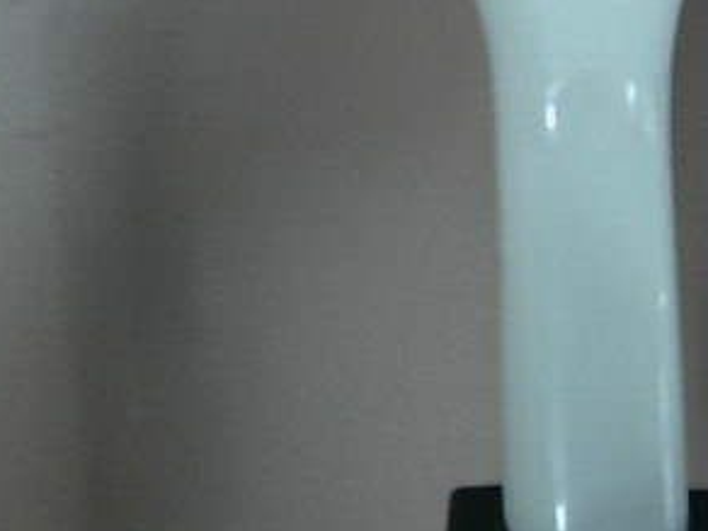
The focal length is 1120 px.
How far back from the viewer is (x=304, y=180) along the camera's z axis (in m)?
0.236

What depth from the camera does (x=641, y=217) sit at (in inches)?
5.57

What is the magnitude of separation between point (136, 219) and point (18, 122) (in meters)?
0.031

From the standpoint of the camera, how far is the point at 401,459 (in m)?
0.250

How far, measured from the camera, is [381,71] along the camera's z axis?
0.228 meters

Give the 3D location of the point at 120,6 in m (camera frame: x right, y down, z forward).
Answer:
(-0.047, -0.052, 0.231)

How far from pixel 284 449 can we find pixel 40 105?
0.291 ft

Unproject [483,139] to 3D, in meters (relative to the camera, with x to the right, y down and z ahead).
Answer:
(0.026, -0.026, 0.228)

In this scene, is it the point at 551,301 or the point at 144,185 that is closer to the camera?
the point at 551,301

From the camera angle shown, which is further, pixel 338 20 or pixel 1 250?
pixel 1 250

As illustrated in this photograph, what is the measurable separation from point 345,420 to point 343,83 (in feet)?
0.239

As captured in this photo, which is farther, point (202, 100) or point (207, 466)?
point (207, 466)

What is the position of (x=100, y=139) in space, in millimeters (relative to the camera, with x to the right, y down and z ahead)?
(-51, -26, 239)

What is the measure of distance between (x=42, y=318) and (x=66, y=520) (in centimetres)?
4.6

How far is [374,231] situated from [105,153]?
0.057 metres

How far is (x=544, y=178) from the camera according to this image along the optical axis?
0.469 ft

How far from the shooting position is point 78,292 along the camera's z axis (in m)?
0.249

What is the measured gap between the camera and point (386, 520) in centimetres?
25.4

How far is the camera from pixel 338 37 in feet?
0.744

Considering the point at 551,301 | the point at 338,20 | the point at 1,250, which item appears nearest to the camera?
the point at 551,301

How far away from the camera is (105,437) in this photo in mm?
257

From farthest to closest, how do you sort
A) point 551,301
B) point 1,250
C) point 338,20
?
point 1,250 > point 338,20 > point 551,301
